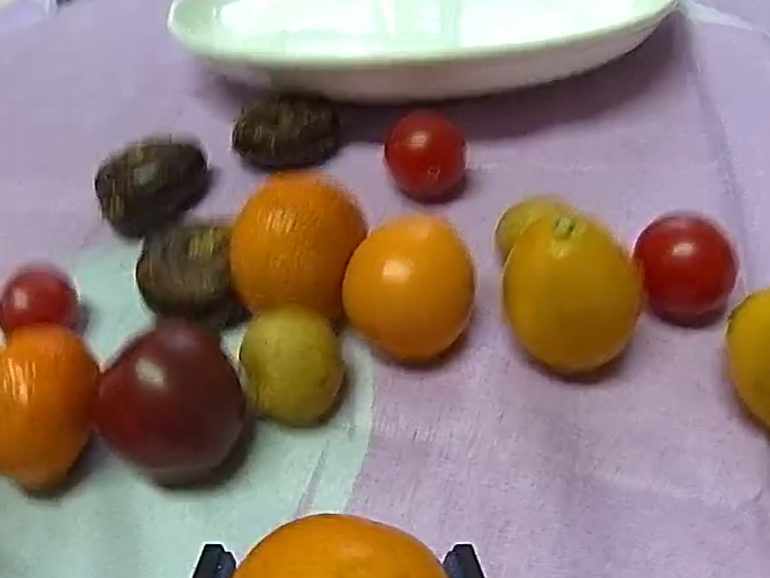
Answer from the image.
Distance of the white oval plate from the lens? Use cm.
33.2
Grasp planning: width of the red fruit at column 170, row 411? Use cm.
3.7
